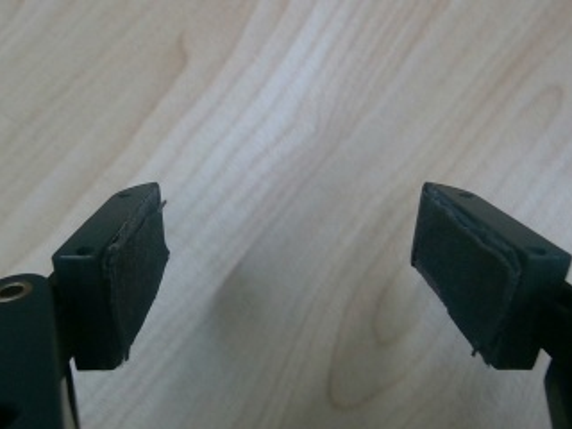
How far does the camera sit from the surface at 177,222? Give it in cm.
about 13.1cm

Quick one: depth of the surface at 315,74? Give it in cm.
about 14.7cm

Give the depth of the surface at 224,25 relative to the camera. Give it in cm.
about 16.1cm

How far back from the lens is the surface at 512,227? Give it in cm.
about 7.7cm

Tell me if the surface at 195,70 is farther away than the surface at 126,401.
yes

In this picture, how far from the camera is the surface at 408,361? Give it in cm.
about 11.1cm

